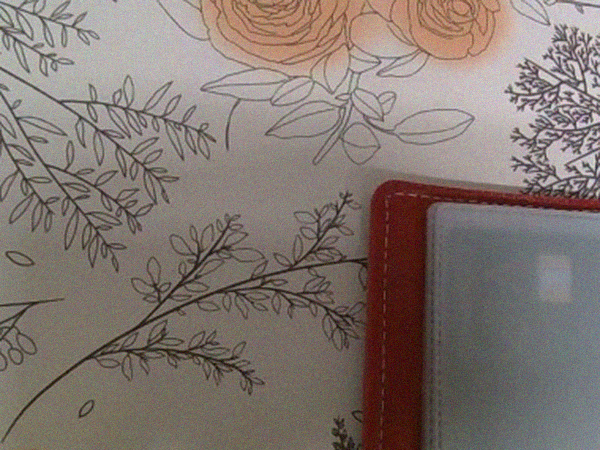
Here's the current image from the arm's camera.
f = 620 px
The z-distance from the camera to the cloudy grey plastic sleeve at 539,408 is 13.3 cm.
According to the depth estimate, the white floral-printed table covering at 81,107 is 13.8 cm from the camera.
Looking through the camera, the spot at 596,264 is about 14.2 cm away.
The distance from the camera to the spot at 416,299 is 13.6 cm.
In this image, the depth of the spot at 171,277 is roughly 13.5 cm.
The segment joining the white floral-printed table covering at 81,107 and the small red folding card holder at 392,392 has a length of 9.2 cm.
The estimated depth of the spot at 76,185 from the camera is 13.6 cm.
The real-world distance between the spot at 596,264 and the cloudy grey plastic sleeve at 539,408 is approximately 3.7 cm.
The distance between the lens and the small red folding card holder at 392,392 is 13.4 cm.
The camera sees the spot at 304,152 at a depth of 14.3 cm.
